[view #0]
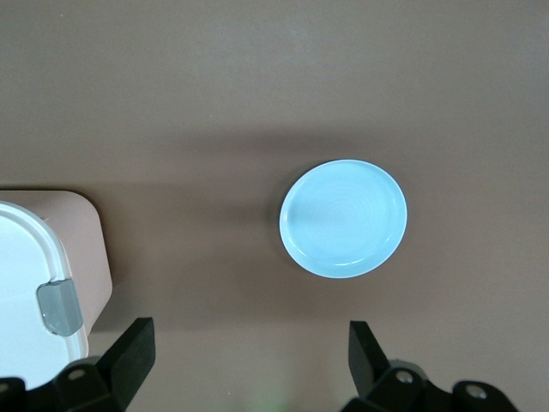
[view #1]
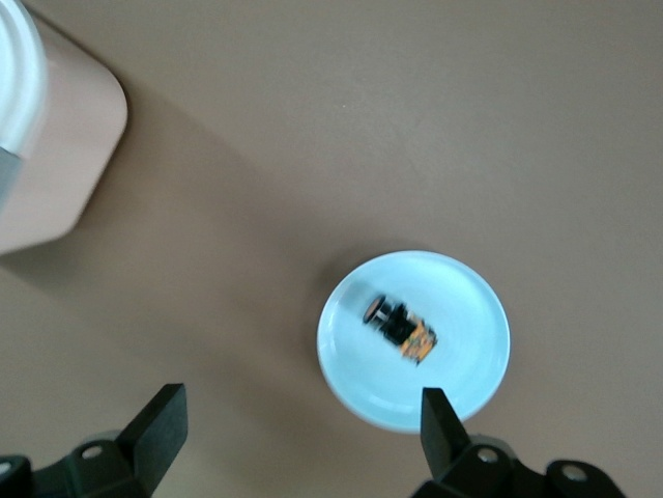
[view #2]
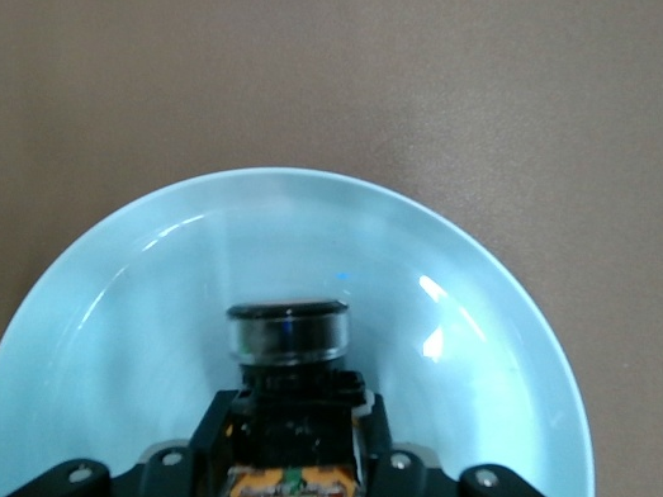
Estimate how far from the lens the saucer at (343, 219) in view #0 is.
49.4 cm from the camera.
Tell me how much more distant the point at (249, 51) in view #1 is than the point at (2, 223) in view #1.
by 7.9 cm
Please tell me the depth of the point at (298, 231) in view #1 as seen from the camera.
Roughly 40.5 cm from the viewpoint.
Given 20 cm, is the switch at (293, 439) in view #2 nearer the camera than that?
yes
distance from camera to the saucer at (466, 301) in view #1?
It's roughly 39.0 cm from the lens.
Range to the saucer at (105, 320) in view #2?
Estimated at 16.1 cm.
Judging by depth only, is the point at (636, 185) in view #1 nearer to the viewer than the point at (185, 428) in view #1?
no
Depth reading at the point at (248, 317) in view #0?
Roughly 55.6 cm from the viewpoint.
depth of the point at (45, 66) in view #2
Depth: 16.7 cm.
